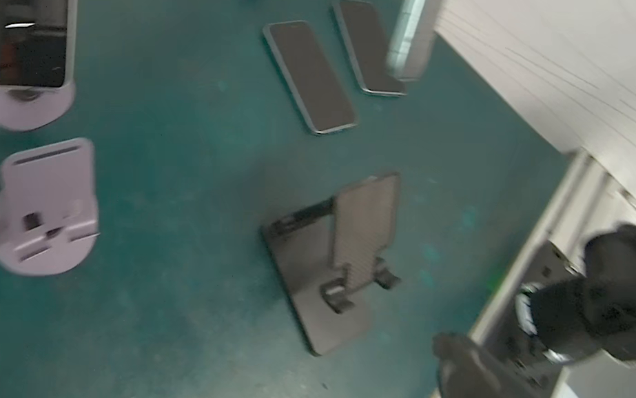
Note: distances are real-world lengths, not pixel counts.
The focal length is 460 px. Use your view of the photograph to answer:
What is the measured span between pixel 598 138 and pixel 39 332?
0.74 m

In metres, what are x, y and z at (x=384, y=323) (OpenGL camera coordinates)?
(0.055, -0.103, -0.486)

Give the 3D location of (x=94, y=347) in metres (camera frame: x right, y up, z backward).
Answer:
(-0.168, -0.103, -0.345)

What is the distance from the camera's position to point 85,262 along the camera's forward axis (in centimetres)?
35.8

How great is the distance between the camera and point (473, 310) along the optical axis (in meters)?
0.55

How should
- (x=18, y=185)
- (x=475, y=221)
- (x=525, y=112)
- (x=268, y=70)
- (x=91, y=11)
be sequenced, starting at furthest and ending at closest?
1. (x=525, y=112)
2. (x=475, y=221)
3. (x=268, y=70)
4. (x=91, y=11)
5. (x=18, y=185)

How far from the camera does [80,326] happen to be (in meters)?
0.34

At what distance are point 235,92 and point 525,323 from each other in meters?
0.37

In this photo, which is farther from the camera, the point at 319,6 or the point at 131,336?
the point at 319,6

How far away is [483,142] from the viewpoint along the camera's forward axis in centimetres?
66.6

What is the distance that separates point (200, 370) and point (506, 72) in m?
0.62

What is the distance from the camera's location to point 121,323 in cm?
36.0

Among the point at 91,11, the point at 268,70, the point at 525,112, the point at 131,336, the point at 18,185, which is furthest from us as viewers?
the point at 525,112

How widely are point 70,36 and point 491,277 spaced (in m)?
0.49

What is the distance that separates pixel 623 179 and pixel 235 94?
22.69 inches

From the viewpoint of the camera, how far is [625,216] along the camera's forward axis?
743mm

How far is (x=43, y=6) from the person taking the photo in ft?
0.97

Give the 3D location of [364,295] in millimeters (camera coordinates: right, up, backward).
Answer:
(37, -80, -486)

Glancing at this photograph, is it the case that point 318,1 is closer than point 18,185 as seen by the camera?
No

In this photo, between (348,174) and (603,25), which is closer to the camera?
(348,174)

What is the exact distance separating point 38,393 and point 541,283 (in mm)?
515

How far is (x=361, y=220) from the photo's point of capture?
0.38 meters

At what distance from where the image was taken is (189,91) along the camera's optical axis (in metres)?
0.47
